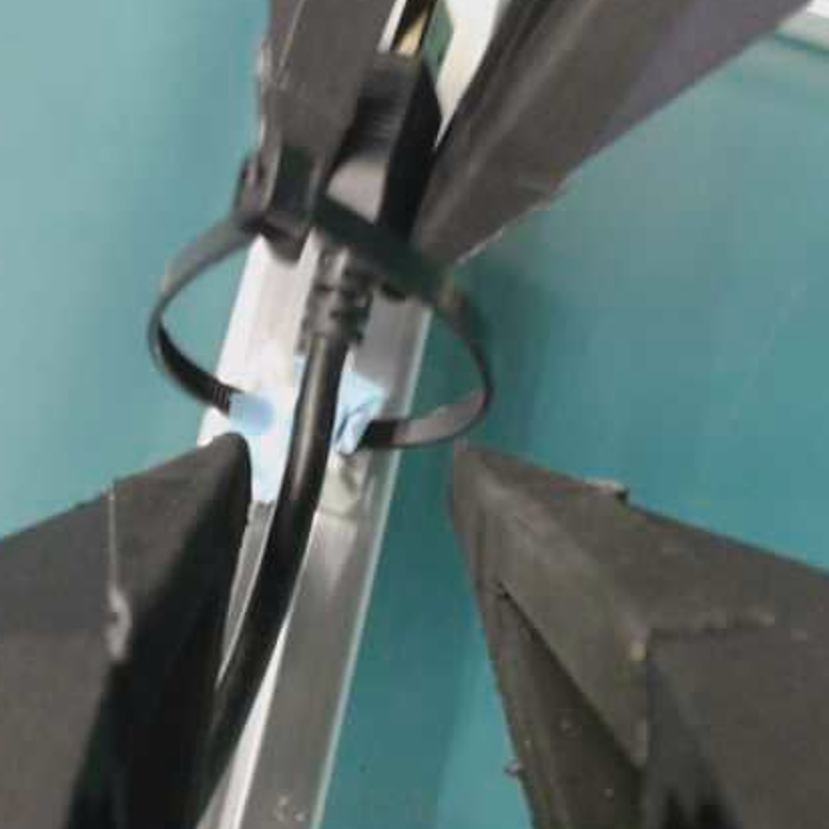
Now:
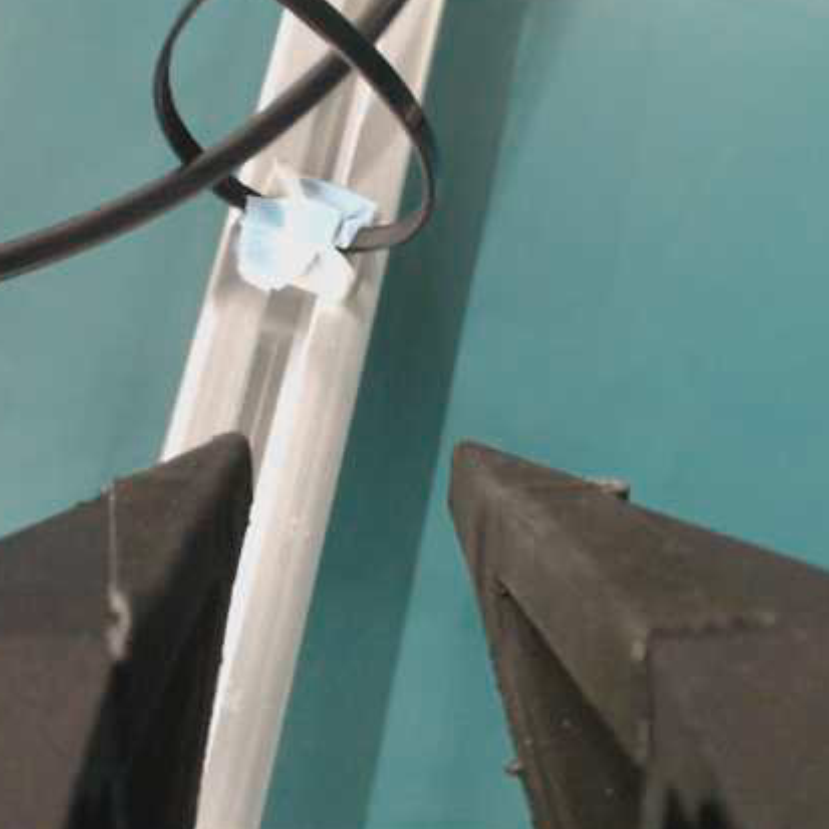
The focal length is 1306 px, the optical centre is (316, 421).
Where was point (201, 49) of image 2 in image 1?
[183, 174]
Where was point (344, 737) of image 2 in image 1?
out of view
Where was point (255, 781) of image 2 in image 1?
out of view
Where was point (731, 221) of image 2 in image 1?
[802, 375]
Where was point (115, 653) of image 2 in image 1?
on the gripper
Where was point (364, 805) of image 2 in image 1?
out of view
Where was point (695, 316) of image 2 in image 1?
[761, 493]
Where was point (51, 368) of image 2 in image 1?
hidden
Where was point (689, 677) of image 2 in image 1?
on the gripper
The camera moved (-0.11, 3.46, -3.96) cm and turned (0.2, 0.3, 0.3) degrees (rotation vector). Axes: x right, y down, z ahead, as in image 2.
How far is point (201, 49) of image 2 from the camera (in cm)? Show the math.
Same point in image 1: (183, 174)
Lens distortion: small
With the camera's turn undone = (183, 174) rotated by (-0.2, -0.3, -0.3) degrees = (175, 179)
Shift in y = 179 - 49 = 130 px
Pixels from centre = 179 - 421 = -242 px
Depth = (focal length · move down - pixels from centre · move ahead) / shift = (1306 · 3.46 - (-242) · (-3.96)) / 130 = (4518.76 - 958.32) / 130 = 3560.44 / 130 = 27.4 cm
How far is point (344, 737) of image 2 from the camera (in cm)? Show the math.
Same point in image 1: out of view, so can't triangulate
Depth ≈ 22.7 cm
